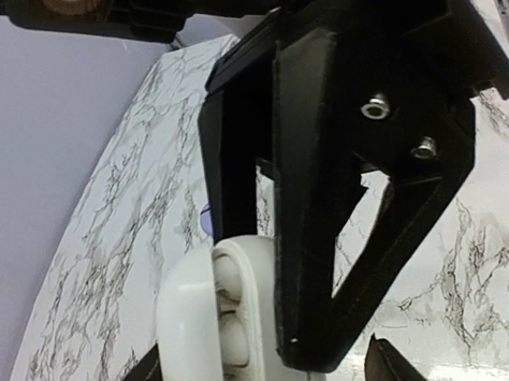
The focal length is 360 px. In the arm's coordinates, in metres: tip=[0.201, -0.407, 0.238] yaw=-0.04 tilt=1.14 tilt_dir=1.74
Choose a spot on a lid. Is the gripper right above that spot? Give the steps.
Lid: pixel (182, 337)
Going straight down, the gripper lands at: (272, 360)
Gap right in the image ≈ -0.006 m
Gap up in the image ≈ 0.001 m
Image right, in the arm's axes = (cos(yaw), sin(yaw)) = (cos(-0.04), sin(-0.04)) = (0.999, -0.040)
Image up, in the arm's axes = (-sin(yaw), cos(yaw)) = (0.040, 0.999)
Move = gap right × image right + gap up × image up = -0.006 × (0.999, -0.040) + 0.001 × (0.040, 0.999) = (-0.006, 0.001) m
New position = tip + move = (0.201, -0.407) + (-0.006, 0.001) = (0.195, -0.406) m
Distance to move = √((-0.006)² + 0.001²) = 0.006 m
Lined up (within 0.02 m)? 0.006 < 0.02, so yes
